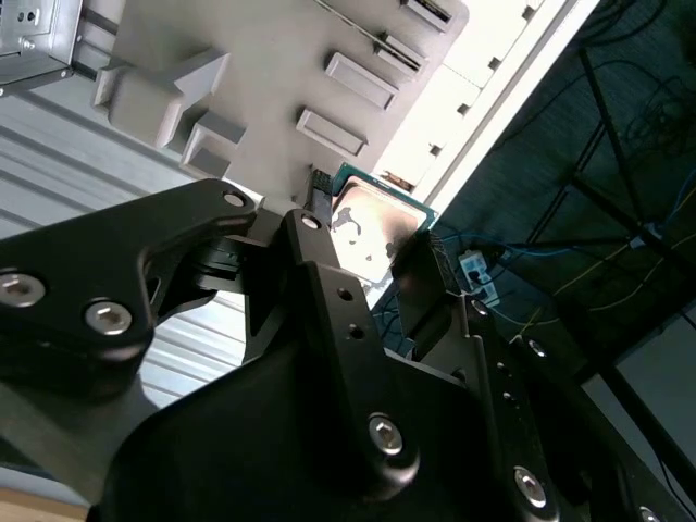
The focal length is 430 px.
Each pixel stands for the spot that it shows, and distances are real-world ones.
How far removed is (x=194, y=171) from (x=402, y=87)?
0.571 feet

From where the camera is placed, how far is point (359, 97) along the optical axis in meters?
0.338

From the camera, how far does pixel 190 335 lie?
472 mm

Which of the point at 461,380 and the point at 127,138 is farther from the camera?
the point at 127,138

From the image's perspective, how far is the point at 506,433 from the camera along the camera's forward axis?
7.7 cm

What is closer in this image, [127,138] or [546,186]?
[127,138]

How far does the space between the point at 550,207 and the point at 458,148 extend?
1080mm

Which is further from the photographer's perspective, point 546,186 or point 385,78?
point 546,186

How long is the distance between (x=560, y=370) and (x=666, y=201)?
5.077 feet

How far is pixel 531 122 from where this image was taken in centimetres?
118.6

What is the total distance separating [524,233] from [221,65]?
1.237 m

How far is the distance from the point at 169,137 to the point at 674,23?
136.3 cm

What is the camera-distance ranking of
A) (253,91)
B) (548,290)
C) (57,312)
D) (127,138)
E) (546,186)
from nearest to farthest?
(57,312) < (253,91) < (127,138) < (546,186) < (548,290)

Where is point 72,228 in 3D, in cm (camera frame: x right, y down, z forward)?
(-4.7, -0.5, 7.3)

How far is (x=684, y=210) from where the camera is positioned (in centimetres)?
134.8

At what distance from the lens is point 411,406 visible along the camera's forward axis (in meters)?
0.080

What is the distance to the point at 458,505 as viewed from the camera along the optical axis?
66 millimetres

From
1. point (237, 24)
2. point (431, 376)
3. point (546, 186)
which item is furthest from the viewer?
point (546, 186)

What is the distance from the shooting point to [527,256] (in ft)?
4.553

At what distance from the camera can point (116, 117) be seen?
208 millimetres

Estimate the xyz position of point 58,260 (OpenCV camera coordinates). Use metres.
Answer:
(-0.045, 0.000, 0.067)

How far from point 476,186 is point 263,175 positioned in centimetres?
103.5

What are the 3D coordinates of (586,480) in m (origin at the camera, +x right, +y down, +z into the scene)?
(0.050, 0.046, 0.089)
